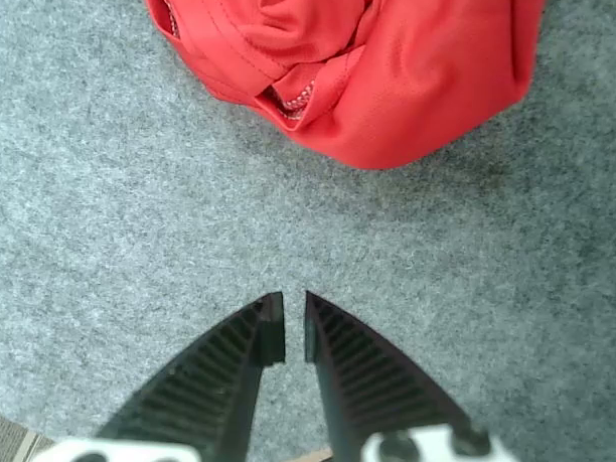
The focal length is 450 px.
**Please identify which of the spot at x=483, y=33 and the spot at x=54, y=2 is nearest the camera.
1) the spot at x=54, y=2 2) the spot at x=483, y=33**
2)

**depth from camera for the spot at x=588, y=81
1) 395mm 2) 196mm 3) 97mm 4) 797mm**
2)

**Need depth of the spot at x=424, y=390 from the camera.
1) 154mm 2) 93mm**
2)

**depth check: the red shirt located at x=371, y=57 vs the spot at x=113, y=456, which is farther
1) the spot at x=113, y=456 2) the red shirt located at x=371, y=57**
2)

